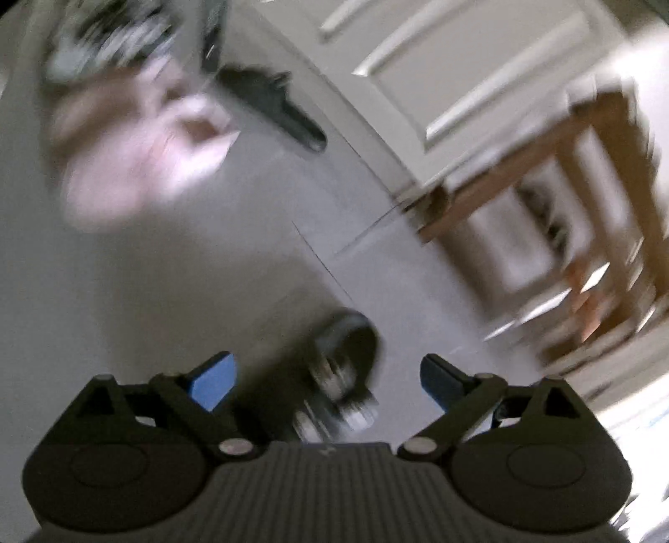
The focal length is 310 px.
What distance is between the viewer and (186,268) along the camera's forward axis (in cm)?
29.3

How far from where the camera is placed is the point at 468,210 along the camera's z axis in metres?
0.708

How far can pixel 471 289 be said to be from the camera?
96.1 centimetres

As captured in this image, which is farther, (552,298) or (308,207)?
(552,298)

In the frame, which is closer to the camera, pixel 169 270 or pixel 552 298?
pixel 169 270

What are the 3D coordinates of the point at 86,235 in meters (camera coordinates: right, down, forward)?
(-0.234, -0.044, 0.226)

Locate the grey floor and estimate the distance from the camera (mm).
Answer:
(146, 293), 252 mm

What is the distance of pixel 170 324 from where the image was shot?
0.256 metres

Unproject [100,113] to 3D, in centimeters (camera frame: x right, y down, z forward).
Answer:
(-24.2, -17.6, 22.3)

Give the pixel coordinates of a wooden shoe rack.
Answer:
[596, 202]

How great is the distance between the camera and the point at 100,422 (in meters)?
0.053

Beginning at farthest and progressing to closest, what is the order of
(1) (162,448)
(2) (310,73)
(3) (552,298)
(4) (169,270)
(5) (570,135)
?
(3) (552,298) → (2) (310,73) → (5) (570,135) → (4) (169,270) → (1) (162,448)

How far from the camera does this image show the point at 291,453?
0.177ft

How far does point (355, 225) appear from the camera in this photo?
1.923 feet

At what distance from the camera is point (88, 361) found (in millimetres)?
190

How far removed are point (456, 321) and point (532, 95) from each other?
0.594 meters

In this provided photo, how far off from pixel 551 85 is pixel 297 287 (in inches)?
28.62

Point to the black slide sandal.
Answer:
[341,368]

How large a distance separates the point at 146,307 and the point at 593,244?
1107 mm

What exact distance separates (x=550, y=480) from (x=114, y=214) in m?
0.346
